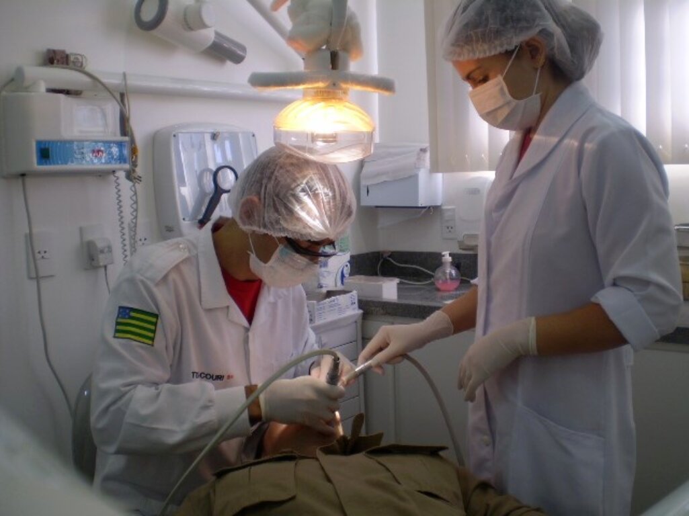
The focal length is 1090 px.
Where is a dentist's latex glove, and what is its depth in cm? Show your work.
Pixel: (404, 340)
Opposite edges: (358, 360), (449, 320)
Size in pixels = √((449 − 358)² + (360 − 320)²) = 99 px
Actual size ≈ 20.5 cm
Distance = focal length × actual size ÷ size in pixels = 1090 × 20.5 ÷ 99 = 225.7 cm
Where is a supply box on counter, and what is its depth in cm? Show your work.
Pixel: (373, 286)
Opposite edges: (345, 282), (396, 289)
Size in pixels = √((396 − 345)² + (289 − 282)²) = 51 px
Actual size ≈ 15.0 cm
Distance = focal length × actual size ÷ size in pixels = 1090 × 15.0 ÷ 51 = 320.6 cm
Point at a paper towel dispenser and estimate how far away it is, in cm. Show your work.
Pixel: (400, 178)
Opposite edges: (361, 173), (441, 183)
Size in pixels = √((441 − 361)² + (183 − 173)²) = 81 px
Actual size ≈ 25.2 cm
Distance = focal length × actual size ÷ size in pixels = 1090 × 25.2 ÷ 81 = 339.1 cm
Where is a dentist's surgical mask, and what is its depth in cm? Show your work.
Pixel: (505, 104)
Opposite edges: (470, 91), (538, 114)
Size in pixels = √((538 − 470)² + (114 − 91)²) = 72 px
Actual size ≈ 13.7 cm
Distance = focal length × actual size ÷ size in pixels = 1090 × 13.7 ÷ 72 = 207.4 cm
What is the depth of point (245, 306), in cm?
222.8
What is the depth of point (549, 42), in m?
2.02
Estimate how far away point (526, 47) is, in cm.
203.8
